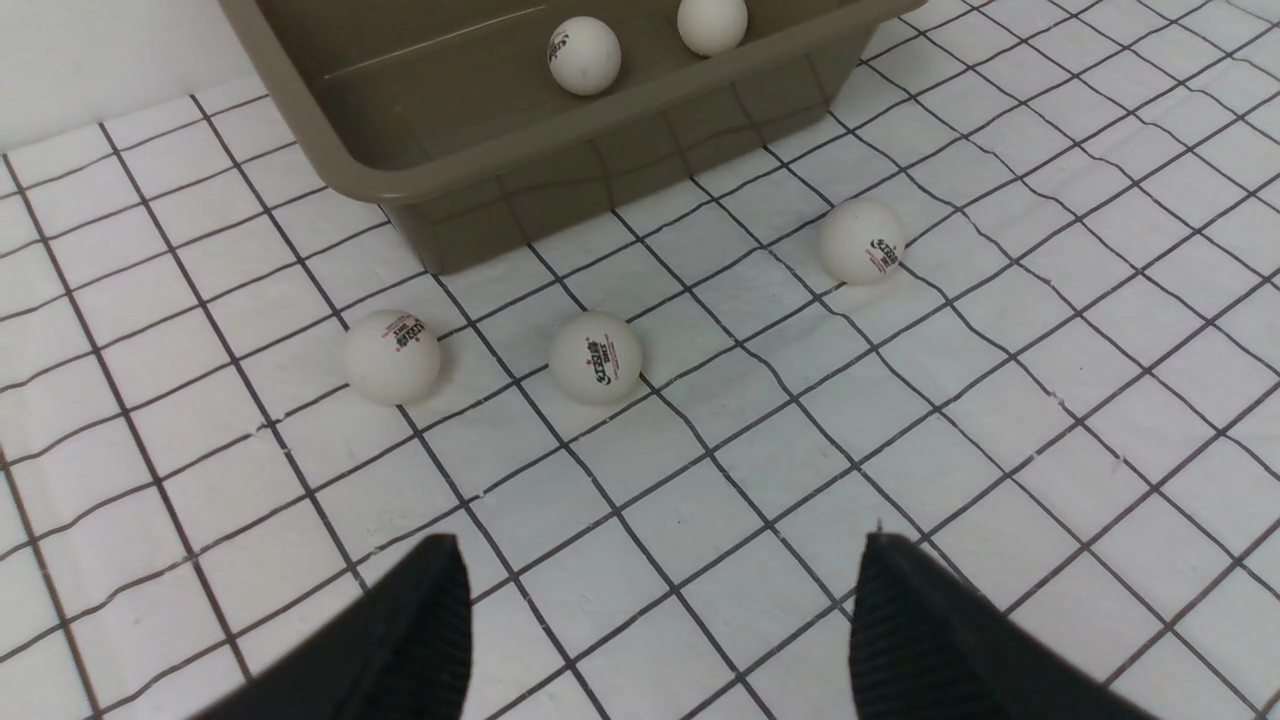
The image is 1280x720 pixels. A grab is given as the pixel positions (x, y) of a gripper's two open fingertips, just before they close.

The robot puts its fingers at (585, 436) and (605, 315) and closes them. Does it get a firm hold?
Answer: Yes

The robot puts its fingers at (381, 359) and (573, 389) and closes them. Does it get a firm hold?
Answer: No

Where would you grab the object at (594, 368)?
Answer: [[524, 374], [664, 373]]

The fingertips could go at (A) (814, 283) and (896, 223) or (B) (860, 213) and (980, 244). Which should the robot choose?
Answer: A

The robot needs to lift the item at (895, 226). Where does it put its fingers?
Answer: [[798, 235], [918, 272]]

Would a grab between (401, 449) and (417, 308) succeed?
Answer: No

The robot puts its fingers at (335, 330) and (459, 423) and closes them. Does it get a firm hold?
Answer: Yes

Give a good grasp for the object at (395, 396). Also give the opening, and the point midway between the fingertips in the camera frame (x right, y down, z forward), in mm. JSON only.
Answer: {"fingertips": [[327, 396], [465, 354]], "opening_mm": 60, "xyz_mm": [-106, 1, 390]}

